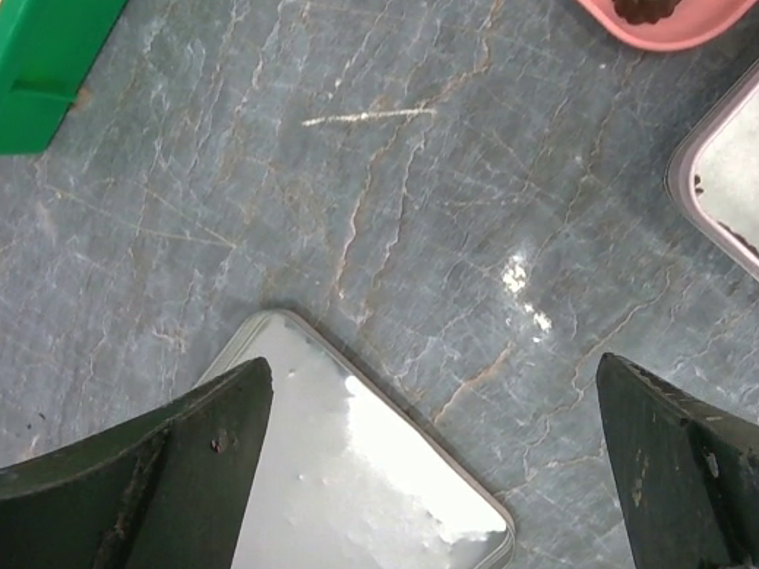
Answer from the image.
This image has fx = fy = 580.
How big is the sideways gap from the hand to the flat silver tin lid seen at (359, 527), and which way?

left: 4.3 centimeters

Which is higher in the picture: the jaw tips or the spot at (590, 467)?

the jaw tips

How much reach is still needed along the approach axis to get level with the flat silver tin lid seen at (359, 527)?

2.3 centimeters

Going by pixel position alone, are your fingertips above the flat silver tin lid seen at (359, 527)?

yes

